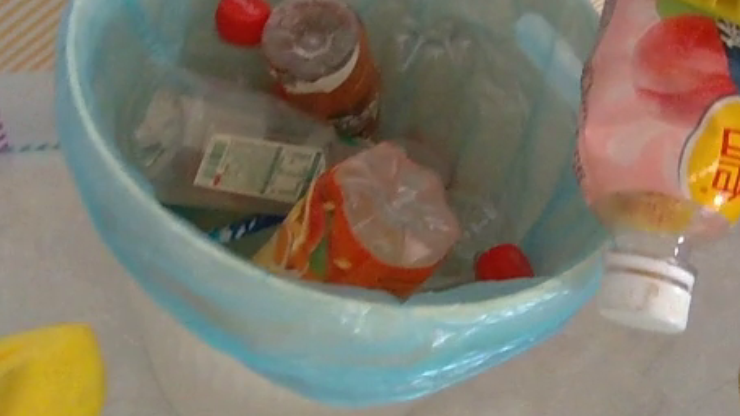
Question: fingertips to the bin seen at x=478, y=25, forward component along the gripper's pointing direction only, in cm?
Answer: 32.6

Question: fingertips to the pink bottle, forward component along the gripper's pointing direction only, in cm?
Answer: 13.2

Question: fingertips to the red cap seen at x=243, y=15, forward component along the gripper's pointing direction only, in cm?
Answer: 27.4

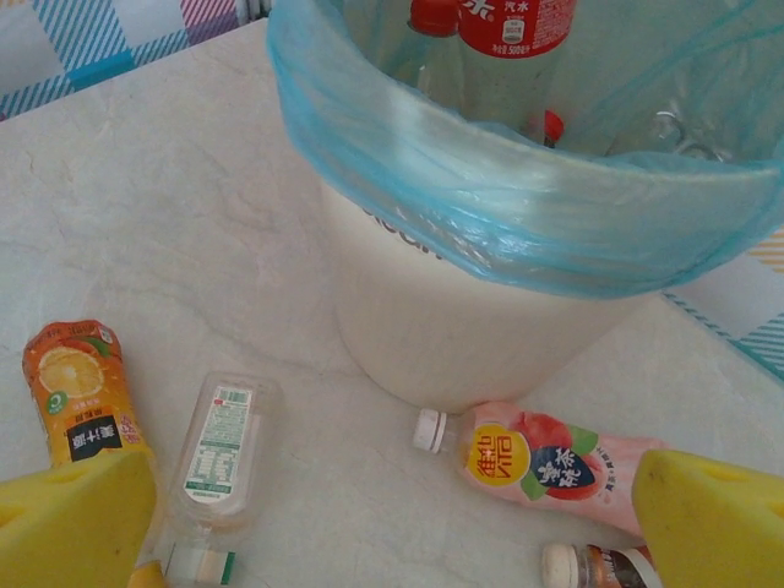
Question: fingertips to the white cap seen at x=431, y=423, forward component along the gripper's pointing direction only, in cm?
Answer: 21.1

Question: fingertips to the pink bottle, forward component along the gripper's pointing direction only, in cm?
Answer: 18.1

